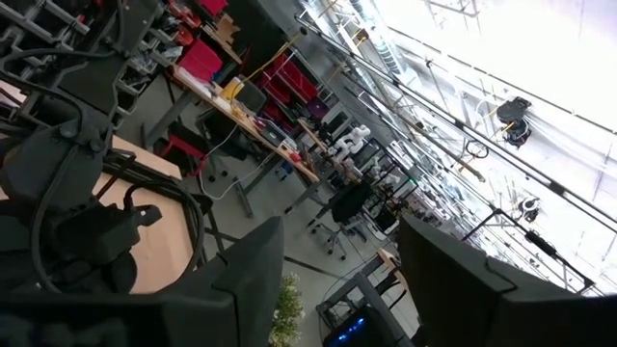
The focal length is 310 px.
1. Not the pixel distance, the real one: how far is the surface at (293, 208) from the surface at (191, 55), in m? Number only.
2.54
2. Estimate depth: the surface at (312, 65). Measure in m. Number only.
5.02
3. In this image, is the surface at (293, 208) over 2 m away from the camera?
Yes
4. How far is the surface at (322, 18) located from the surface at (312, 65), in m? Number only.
0.74
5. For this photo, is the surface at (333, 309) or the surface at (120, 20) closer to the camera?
surface at (120, 20)
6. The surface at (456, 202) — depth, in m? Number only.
4.72
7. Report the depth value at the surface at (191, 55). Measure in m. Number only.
2.23
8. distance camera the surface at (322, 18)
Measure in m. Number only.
4.96
